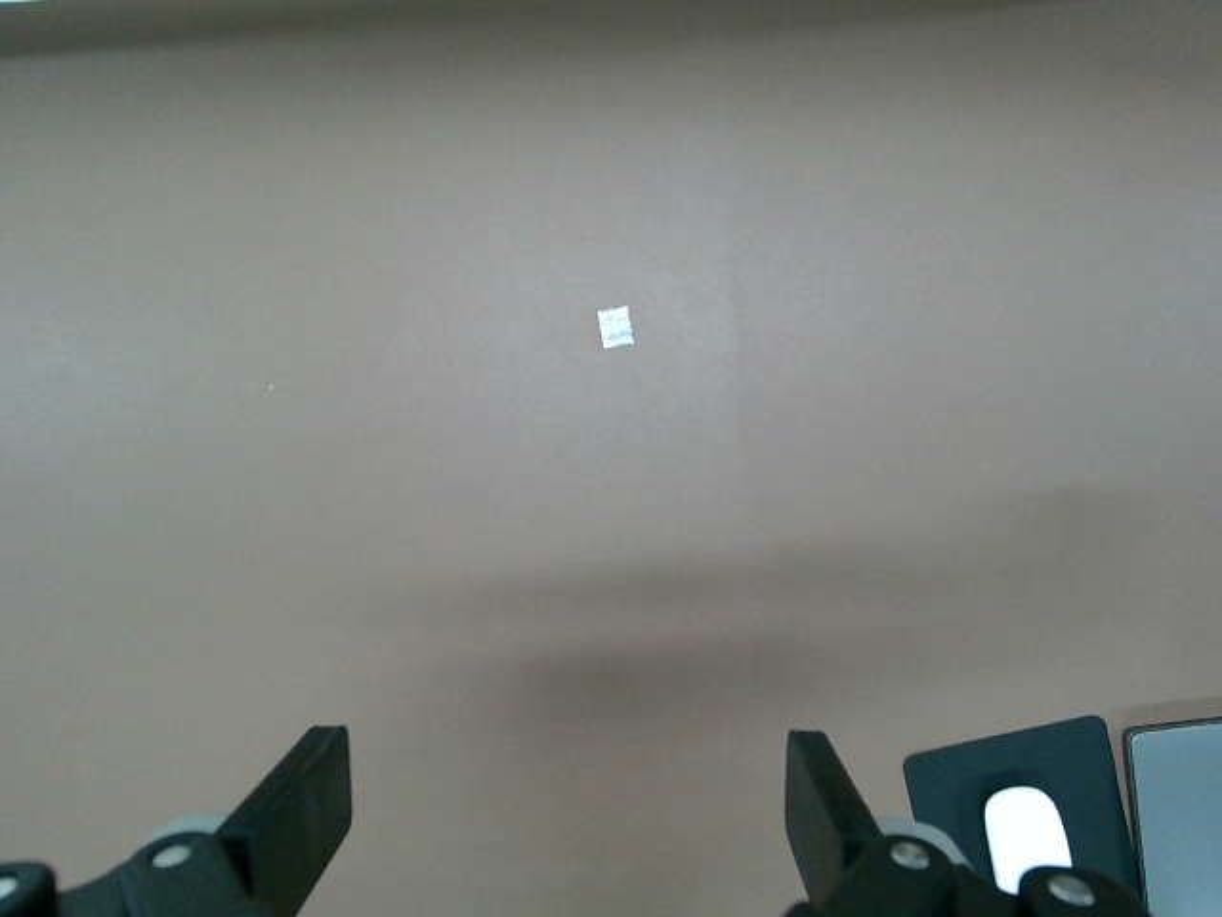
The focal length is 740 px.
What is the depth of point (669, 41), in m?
0.56
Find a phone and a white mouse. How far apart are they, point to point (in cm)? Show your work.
Phone: at (1173, 759), depth ≈ 57.0 cm
White mouse: at (1024, 826), depth ≈ 56.7 cm
Difference in the image plane ≈ 12.7 cm
Depth difference = 57.0 - 56.7 = 0.3 cm
Distance = sqrt(difference in the image plane^2 + depth difference^2) = sqrt(12.7^2 + 0.3^2) = 12.7 cm
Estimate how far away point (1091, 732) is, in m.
0.58
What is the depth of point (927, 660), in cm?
58.1
